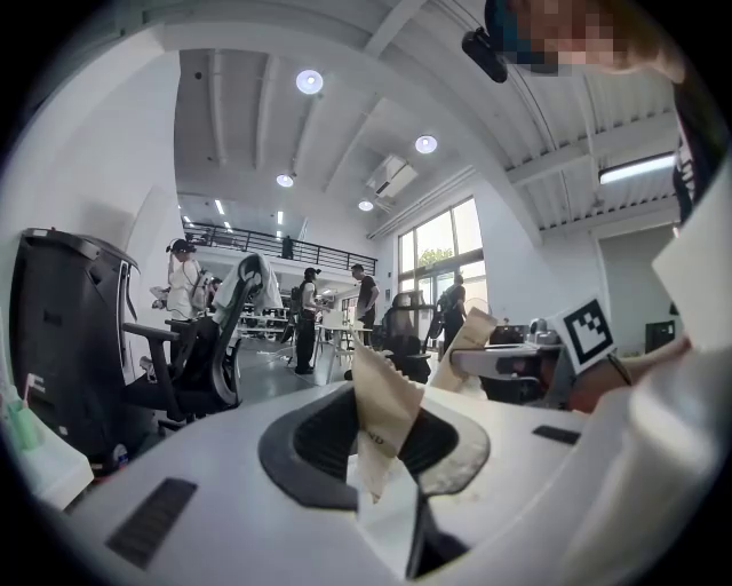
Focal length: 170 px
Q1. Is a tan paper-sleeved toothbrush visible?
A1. Yes.

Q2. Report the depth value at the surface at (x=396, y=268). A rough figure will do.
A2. About 583 centimetres.

